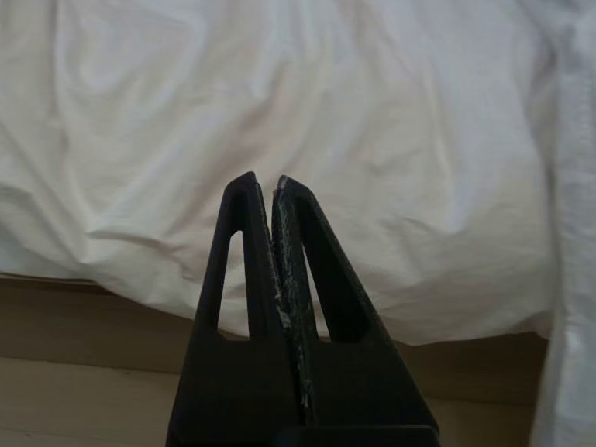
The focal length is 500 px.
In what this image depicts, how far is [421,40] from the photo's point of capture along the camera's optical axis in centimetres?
48.0

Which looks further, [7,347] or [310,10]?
[7,347]

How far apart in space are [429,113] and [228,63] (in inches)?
7.24

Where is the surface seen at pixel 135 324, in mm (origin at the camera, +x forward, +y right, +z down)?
(747, -251, 155)

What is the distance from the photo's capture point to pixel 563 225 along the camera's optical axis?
0.421 meters

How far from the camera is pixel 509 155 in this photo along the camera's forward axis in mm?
429

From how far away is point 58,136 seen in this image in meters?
0.412

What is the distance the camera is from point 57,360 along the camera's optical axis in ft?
2.761

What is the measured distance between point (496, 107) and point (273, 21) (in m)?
0.223

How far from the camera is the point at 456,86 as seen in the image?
45.2cm

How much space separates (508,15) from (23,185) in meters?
0.473

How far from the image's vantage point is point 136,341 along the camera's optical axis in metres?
0.786

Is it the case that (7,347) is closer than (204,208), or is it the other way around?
(204,208)

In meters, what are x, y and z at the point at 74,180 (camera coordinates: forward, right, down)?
(0.409, -0.192, -0.037)

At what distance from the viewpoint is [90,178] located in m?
0.409

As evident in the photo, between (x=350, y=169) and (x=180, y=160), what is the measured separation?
0.144 m

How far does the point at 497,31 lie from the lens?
1.590 ft

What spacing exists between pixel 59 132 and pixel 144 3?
0.587ft

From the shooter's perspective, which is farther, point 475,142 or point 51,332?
point 51,332

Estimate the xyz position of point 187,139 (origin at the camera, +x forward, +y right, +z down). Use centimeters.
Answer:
(41.4, -9.4, -7.1)

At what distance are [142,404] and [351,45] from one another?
643 millimetres
